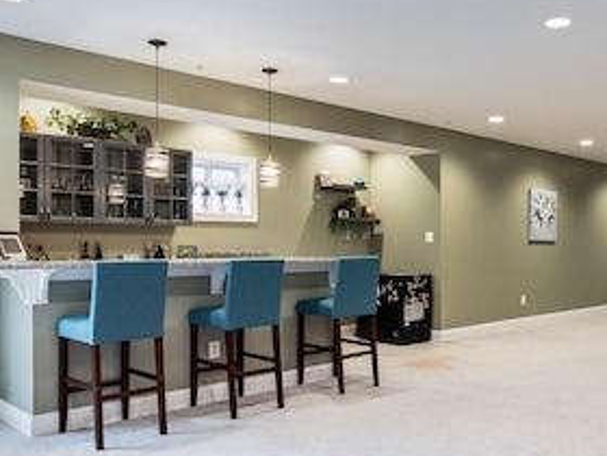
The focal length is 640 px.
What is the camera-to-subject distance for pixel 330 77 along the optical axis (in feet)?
17.3

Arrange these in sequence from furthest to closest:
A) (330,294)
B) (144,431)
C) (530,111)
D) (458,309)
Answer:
(458,309) > (530,111) > (330,294) > (144,431)

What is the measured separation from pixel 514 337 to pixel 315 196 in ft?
9.68

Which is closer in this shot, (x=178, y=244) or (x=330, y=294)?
(x=330, y=294)

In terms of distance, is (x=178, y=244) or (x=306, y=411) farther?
(x=178, y=244)

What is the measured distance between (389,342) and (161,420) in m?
3.88

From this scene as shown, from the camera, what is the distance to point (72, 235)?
591cm

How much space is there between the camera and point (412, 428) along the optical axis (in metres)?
3.82

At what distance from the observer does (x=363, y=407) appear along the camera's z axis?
4380 millimetres

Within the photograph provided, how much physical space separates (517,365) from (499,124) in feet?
9.23

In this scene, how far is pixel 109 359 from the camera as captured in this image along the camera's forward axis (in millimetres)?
4209

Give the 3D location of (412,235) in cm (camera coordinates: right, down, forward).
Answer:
(137, 10, 767)

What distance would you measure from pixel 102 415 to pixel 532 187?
6.46 m

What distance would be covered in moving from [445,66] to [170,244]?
3.20 m

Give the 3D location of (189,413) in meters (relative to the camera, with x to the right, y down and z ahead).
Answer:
(-0.72, 1.24, 4.34)

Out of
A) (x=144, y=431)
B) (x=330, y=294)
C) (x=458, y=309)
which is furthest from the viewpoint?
(x=458, y=309)

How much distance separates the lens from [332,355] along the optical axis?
5192 millimetres

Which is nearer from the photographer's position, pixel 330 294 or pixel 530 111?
pixel 330 294

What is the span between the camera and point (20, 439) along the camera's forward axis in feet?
12.9

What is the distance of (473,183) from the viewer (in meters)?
7.71

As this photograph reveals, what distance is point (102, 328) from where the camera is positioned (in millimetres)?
3725

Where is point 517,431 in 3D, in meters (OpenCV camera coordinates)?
(1.31, 1.24, 3.68)

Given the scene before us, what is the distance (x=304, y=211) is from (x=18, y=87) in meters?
3.59
